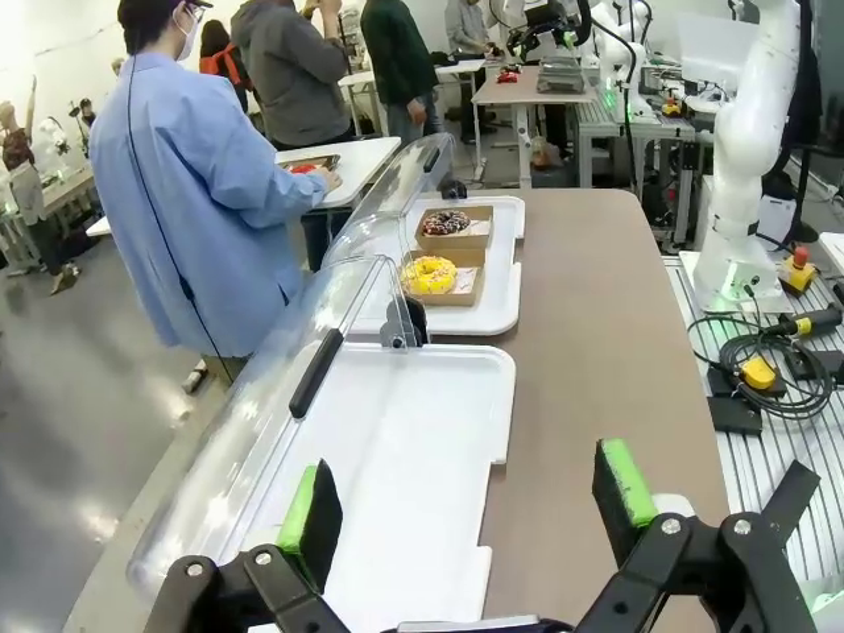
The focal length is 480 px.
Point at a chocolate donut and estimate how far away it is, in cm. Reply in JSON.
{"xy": [447, 222], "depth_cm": 89.1}
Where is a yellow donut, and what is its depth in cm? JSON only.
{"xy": [429, 276], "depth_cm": 75.2}
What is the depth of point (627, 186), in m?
2.645
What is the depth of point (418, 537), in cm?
44.3
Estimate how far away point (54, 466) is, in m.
1.751
